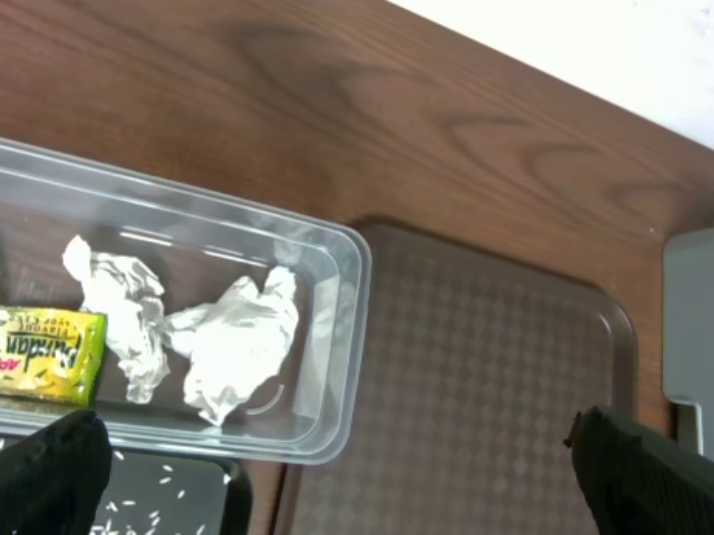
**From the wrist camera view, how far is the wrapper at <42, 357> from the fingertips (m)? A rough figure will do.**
I'd put it at 0.28 m.

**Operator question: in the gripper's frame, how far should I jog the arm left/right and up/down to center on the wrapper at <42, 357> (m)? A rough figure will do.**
Shift 0.18 m to the left and 0.12 m down.

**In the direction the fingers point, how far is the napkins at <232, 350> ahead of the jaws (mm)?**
That'd be 192 mm.

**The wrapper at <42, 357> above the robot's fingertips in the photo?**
Yes.

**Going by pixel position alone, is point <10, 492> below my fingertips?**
Yes.

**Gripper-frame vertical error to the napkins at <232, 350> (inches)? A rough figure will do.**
The up/down offset of the napkins at <232, 350> from the tool axis, in the tool frame, is 5 in down.

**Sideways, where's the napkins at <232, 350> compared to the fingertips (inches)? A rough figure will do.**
Estimate: 3 in to the left.

